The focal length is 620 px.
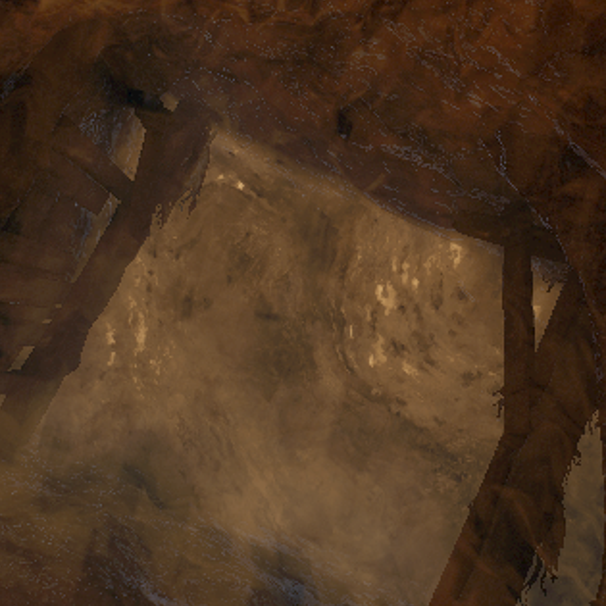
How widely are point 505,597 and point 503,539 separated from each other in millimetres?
351

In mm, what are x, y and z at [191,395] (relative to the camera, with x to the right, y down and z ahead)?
(-1497, 1245, 9219)

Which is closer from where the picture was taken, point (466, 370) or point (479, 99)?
point (479, 99)

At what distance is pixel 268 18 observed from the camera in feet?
13.6

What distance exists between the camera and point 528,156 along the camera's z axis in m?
4.11

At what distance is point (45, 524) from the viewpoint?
245 inches

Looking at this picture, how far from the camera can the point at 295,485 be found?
927 centimetres

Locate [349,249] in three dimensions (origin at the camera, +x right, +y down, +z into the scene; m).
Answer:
(0.70, -0.80, 8.75)

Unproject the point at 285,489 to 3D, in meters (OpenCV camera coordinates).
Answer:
(-0.17, 2.61, 9.24)

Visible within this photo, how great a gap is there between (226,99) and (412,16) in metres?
3.78

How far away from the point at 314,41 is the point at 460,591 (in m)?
4.09

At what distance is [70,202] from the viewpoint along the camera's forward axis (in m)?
6.83

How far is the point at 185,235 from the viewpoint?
30.8ft

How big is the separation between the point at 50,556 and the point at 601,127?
17.6 ft

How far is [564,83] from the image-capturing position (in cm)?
307

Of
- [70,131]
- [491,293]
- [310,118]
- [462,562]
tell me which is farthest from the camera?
[491,293]

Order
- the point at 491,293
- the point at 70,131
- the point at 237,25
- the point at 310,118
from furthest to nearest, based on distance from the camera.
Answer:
the point at 491,293 > the point at 310,118 > the point at 70,131 > the point at 237,25

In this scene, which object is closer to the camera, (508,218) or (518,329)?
(518,329)

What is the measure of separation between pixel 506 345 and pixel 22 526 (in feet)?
14.8

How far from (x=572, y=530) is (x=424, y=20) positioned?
8277 millimetres

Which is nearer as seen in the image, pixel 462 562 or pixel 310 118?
pixel 462 562

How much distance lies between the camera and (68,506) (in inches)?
272

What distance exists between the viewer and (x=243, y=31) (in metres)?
4.80
